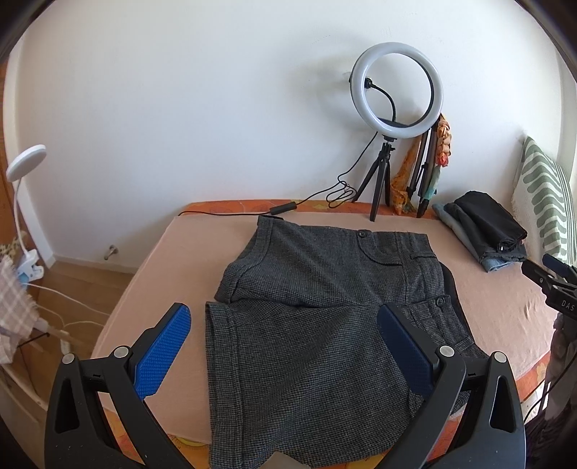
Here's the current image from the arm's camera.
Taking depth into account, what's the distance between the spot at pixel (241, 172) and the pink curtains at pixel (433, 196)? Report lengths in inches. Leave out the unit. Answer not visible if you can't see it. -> not visible
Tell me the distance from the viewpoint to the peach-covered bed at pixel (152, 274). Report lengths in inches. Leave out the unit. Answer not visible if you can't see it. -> 15.1
